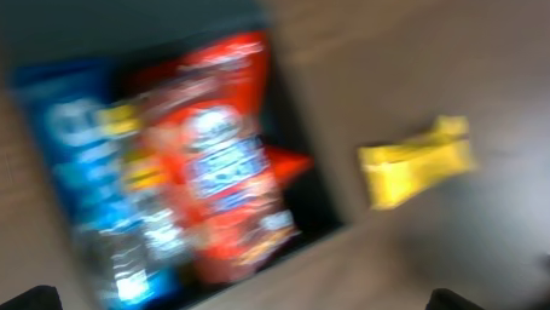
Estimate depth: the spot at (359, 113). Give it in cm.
The camera is 43.3 cm from the spot at (359, 113).
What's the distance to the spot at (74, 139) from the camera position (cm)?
Maybe 23.9 cm.
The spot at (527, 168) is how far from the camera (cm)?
Roughly 51.8 cm from the viewpoint.
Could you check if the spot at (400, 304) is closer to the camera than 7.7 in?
No
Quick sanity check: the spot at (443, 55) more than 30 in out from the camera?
No
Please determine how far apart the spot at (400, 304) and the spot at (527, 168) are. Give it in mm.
252 mm
